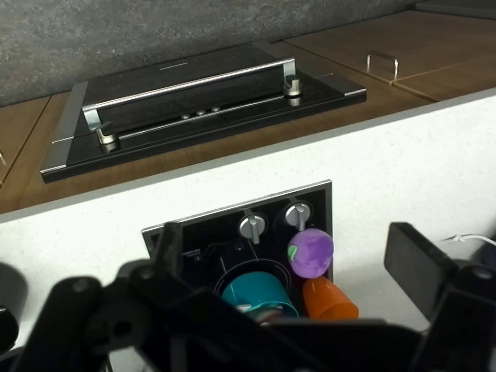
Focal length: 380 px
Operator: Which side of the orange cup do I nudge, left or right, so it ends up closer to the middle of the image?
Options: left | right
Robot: right
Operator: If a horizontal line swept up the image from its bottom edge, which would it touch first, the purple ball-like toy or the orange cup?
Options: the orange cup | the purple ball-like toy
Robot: the orange cup
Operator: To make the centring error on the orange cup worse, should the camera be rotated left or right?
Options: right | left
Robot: left
